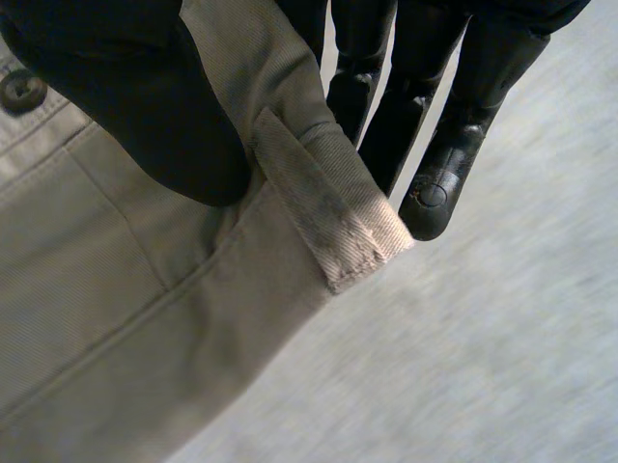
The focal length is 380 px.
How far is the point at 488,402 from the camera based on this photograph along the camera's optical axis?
67.8 cm

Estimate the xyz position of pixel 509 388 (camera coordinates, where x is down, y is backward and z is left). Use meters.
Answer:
(0.289, -0.681, -0.368)

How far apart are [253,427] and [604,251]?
0.742 meters

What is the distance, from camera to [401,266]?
73.8cm

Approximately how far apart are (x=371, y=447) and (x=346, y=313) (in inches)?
9.38

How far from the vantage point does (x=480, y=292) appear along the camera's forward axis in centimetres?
71.8

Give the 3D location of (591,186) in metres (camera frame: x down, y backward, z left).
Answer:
(-0.083, -0.746, -0.566)

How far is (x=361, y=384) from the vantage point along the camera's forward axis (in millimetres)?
696

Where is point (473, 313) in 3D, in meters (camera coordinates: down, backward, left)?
(0.161, -0.710, -0.315)

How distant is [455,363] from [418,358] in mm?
67

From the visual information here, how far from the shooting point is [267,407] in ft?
2.292

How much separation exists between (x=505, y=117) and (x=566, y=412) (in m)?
0.573

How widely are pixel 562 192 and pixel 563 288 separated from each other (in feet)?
0.625

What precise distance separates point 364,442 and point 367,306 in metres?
0.240

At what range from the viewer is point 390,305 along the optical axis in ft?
2.368

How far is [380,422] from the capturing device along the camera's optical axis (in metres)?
0.680

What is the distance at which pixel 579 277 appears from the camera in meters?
0.714

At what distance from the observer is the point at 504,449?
2.171ft
